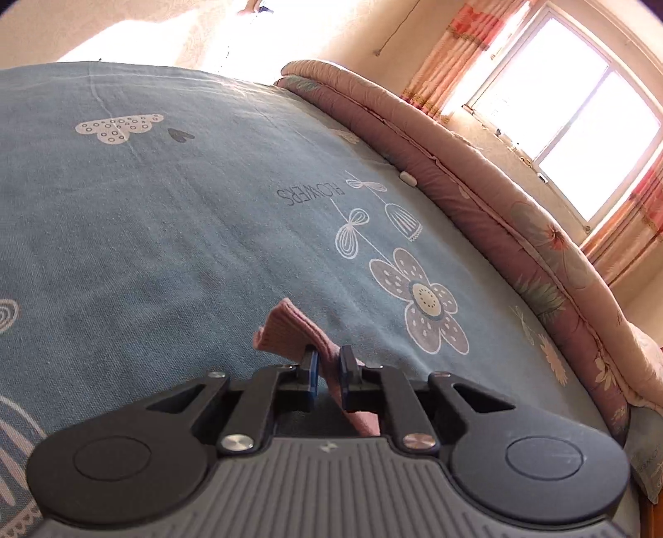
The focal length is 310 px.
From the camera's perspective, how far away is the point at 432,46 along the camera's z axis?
1.752m

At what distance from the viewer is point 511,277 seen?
0.711 metres

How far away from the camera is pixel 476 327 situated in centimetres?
42.6

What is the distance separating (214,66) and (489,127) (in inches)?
76.32

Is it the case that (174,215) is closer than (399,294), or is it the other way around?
(174,215)

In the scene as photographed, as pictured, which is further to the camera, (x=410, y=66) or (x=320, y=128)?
(x=410, y=66)

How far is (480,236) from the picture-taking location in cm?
72.5

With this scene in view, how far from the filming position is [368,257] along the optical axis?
1.246 ft

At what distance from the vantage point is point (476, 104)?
76.44 inches

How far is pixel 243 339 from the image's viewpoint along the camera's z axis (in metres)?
0.212

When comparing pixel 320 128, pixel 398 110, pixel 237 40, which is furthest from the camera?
pixel 237 40

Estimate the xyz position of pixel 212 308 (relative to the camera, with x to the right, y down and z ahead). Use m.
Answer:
(-0.083, 0.021, 0.212)

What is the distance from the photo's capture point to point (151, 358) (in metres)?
0.161

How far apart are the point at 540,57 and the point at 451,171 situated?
2092mm

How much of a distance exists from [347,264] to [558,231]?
0.677 metres

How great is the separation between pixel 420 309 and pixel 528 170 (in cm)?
216.2

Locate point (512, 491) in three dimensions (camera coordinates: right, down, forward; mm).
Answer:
(36, 41, 41)

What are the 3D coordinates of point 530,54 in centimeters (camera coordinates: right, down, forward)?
(159.2, -176.6, 152.9)

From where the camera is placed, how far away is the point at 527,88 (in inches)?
65.59

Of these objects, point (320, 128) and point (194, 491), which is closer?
point (194, 491)

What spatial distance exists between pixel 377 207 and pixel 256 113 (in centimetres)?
30.4

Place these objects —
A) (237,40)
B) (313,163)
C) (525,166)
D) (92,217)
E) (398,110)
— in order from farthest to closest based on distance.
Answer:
(525,166) → (237,40) → (398,110) → (313,163) → (92,217)

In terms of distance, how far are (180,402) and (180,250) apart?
0.178m
